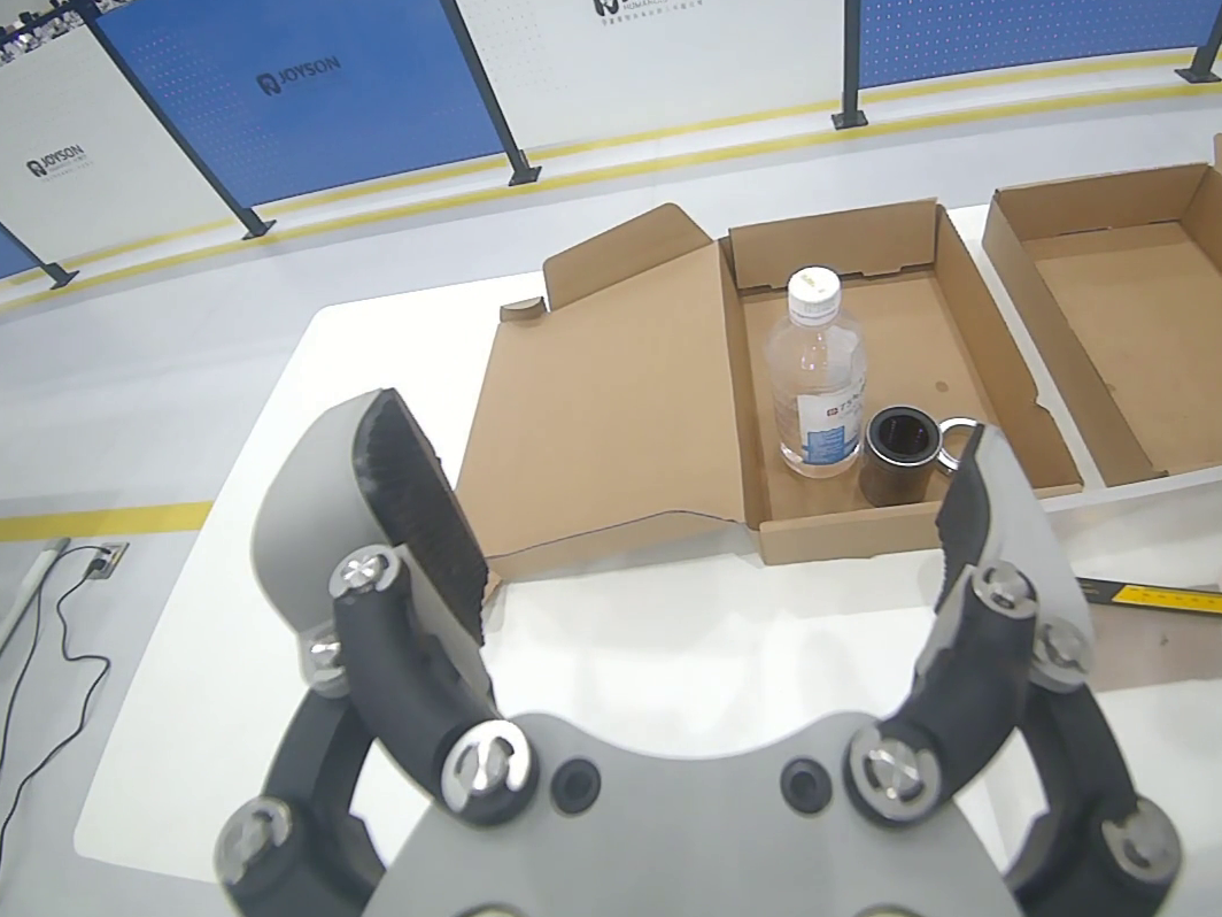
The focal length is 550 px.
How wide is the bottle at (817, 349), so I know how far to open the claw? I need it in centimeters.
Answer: Approximately 6.1 centimeters.
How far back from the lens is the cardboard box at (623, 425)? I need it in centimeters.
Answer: Around 46.1 centimeters.
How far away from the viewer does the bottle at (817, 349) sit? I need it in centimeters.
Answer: 33.9 centimeters, roughly.
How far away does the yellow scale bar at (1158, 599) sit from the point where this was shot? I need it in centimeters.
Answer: 34.1 centimeters.
